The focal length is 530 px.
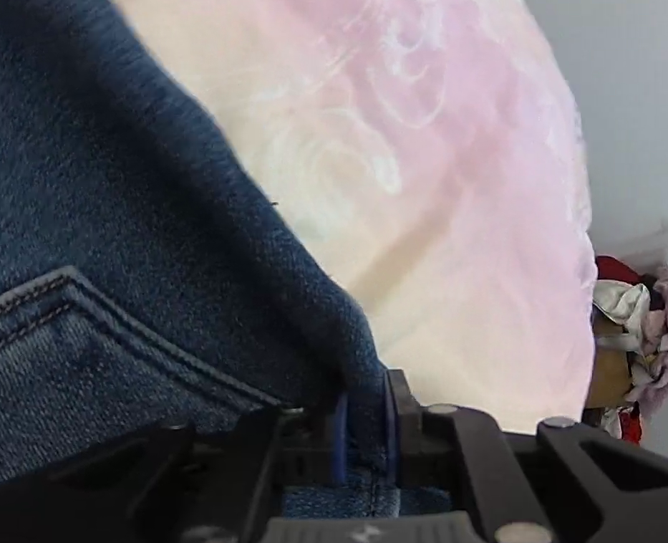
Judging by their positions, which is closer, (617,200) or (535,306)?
(535,306)

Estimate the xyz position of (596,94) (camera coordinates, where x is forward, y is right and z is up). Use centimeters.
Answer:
(129.1, 71.9, 48.8)

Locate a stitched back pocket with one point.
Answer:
(17, 369)

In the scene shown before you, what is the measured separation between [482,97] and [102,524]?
253 mm

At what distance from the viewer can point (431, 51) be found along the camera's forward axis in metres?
0.23

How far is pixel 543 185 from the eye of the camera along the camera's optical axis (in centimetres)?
28.0

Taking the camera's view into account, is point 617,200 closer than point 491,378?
No

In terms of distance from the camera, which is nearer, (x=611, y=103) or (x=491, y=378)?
(x=491, y=378)

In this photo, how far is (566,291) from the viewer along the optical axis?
27.4 centimetres

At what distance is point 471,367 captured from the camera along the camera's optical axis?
0.20 m

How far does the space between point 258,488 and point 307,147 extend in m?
0.12

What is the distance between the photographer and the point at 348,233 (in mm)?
172

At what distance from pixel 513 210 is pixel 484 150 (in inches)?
1.28

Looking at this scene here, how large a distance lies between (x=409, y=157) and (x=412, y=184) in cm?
1.1

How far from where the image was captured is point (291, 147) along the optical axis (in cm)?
16.3

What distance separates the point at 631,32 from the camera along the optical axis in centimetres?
112.8

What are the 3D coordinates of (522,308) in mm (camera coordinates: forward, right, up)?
(233, 85, -17)

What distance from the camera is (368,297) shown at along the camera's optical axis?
6.72 inches
